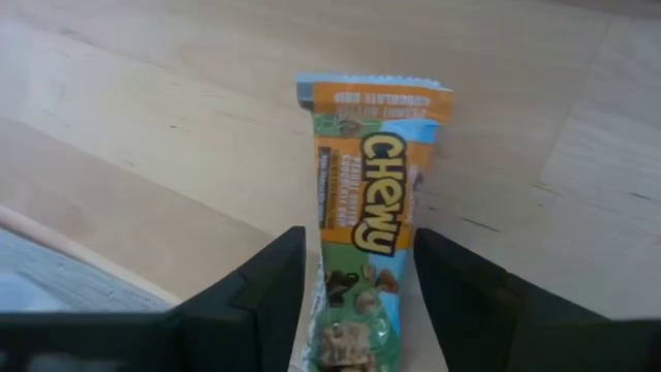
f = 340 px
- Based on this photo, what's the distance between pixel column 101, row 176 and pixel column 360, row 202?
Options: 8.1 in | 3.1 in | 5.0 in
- 5.0 in
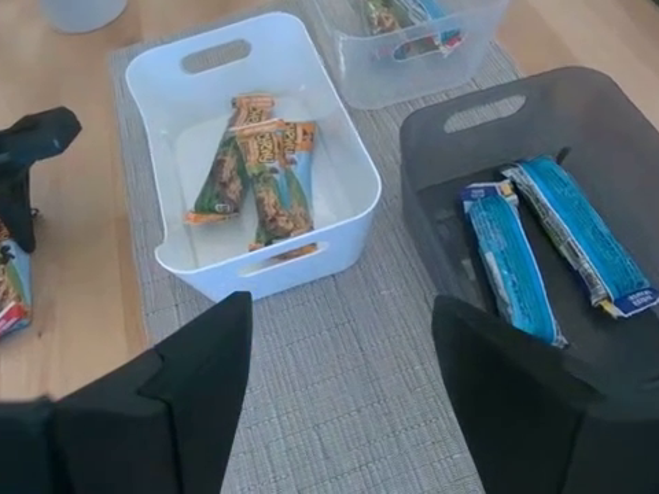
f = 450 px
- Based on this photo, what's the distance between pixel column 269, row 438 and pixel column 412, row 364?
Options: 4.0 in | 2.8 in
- 4.0 in
